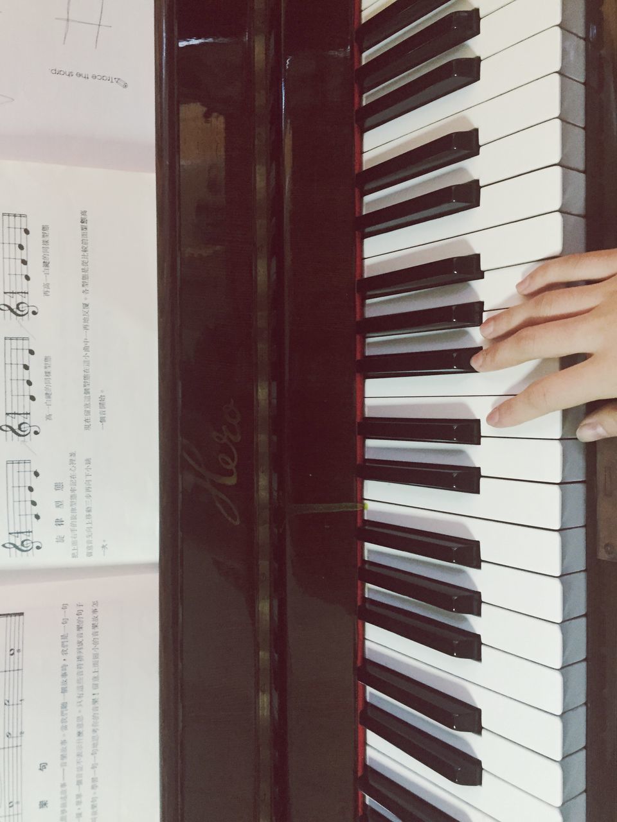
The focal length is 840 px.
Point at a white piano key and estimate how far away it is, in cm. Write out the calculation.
Position in the image: (496, 707)
Endpoints: (364, 648), (583, 745)
Apparent size = √((583 − 364)² + (745 − 648)²) = 240 px
True size ≈ 14.2 cm
Depth = focal length × true size ÷ apparent size = 840 × 14.2 ÷ 240 = 49.7 cm
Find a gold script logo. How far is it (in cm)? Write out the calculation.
Position in the image: (223, 460)
Endpoints: (223, 406), (223, 516)
Apparent size = 516 − 406 = 110 px
True size ≈ 6.9 cm
Depth = focal length × true size ÷ apparent size = 840 × 6.9 ÷ 110 = 52.7 cm
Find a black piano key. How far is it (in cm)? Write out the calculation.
Position in the image: (420, 91)
Endpoints: (357, 122), (479, 63)
Apparent size = √((479 − 357)² + (122 − 63)²) = 136 px
True size ≈ 8.3 cm
Depth = focal length × true size ÷ apparent size = 840 × 8.3 ÷ 136 = 51.3 cm
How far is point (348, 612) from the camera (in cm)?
56.1
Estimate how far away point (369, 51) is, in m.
0.549
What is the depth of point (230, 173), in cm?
52.1
